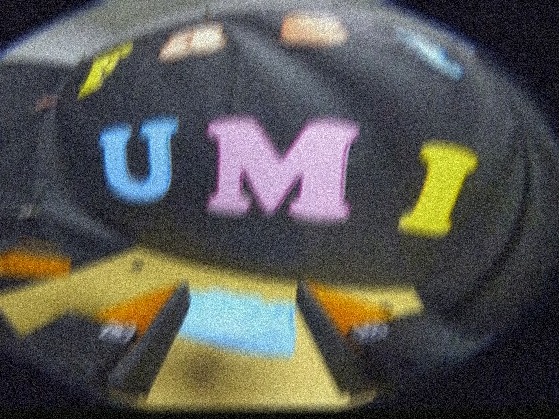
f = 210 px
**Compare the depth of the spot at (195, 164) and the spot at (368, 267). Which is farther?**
the spot at (368, 267)

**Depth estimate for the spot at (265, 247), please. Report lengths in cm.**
59.1 cm

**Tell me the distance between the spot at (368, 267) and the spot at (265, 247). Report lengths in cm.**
34.0 cm

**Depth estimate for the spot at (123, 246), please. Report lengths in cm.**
61.8 cm

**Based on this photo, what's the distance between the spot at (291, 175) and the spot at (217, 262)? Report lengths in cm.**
40.3 cm

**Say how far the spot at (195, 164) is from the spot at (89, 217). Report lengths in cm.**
50.2 cm

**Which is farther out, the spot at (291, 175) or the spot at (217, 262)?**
the spot at (217, 262)

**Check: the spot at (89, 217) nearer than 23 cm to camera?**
no

